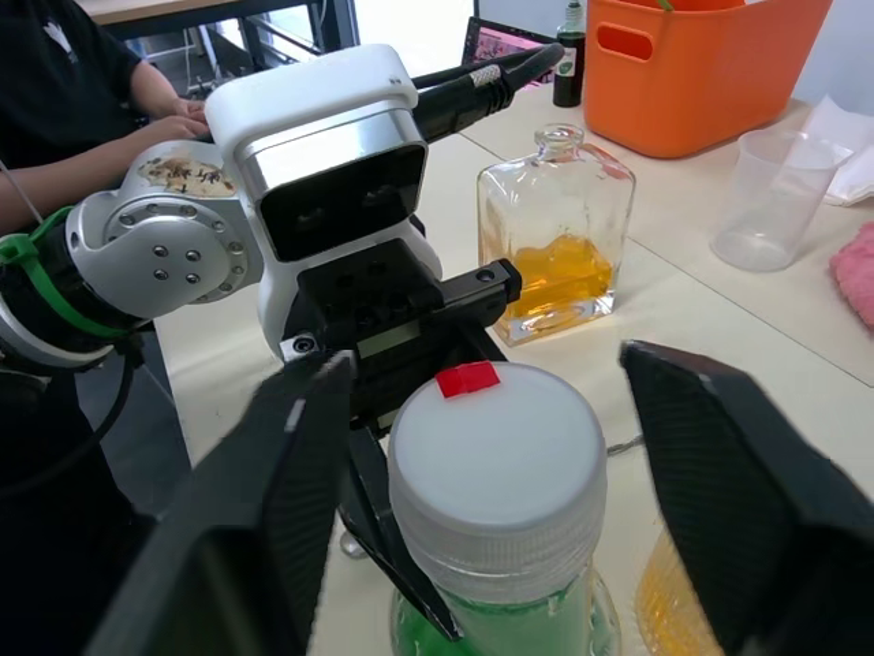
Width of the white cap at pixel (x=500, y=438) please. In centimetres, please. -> 3.6
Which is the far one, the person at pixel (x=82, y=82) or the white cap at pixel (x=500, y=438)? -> person
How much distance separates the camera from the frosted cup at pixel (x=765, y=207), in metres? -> 0.405
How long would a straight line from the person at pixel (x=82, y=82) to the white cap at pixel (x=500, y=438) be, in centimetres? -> 114.1
